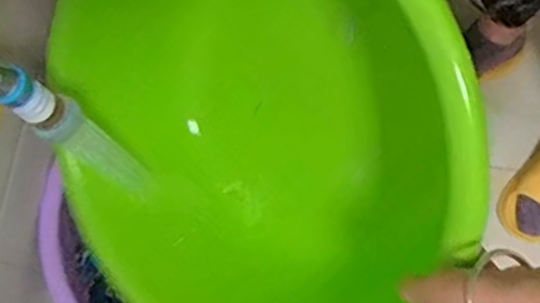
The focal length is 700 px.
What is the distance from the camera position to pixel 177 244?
73.0cm

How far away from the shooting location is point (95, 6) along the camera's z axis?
68.9 cm

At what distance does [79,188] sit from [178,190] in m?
0.105

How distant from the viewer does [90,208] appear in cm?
70.7

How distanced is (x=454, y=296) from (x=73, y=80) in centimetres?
43.4

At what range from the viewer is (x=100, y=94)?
2.340 feet

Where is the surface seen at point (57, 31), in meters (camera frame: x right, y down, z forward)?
(-0.208, -0.117, 0.670)

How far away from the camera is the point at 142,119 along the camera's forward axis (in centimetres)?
74.1

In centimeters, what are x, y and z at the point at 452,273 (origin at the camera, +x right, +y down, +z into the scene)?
(11.7, 7.7, 45.5)

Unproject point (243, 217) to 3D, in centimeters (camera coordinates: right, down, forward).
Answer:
(-2.9, 7.1, 77.1)

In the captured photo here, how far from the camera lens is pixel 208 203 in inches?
30.19

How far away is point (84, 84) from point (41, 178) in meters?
0.217

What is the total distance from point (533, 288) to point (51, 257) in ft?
2.043

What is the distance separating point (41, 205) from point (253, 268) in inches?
11.81

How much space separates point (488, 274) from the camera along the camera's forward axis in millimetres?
422

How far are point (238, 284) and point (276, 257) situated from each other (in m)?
0.053

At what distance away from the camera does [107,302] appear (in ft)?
2.838

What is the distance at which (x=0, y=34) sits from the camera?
2.262 feet
